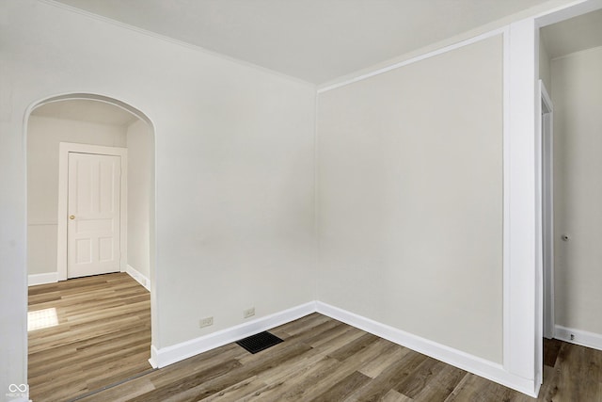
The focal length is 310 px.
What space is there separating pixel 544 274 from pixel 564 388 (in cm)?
107

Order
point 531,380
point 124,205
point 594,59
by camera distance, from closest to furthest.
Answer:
1. point 531,380
2. point 594,59
3. point 124,205

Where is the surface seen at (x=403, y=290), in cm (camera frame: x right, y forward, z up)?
(98, 295, -85)

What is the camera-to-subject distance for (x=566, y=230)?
299cm

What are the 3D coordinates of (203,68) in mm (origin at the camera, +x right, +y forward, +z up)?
(-884, 2814, 1205)

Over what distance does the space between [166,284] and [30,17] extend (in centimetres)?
209

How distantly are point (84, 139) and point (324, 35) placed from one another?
493 cm

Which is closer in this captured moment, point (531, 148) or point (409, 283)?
point (531, 148)

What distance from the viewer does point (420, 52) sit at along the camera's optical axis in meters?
2.78

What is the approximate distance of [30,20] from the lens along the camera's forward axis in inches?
79.6

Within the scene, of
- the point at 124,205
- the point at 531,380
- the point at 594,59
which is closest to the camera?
the point at 531,380

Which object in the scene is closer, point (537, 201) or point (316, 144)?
point (537, 201)

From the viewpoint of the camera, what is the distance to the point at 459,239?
2.58 m

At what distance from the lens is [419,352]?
279cm

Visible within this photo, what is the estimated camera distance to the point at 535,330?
2.21 metres

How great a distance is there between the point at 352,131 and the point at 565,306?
2.69m

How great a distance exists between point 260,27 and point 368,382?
9.45 ft

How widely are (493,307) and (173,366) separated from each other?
8.55 ft

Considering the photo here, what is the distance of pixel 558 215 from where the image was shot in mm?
3037

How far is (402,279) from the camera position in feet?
9.71

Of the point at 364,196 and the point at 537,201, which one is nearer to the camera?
the point at 537,201

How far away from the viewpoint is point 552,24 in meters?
2.43

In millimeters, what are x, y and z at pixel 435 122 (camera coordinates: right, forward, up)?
(1180, 2709, 682)
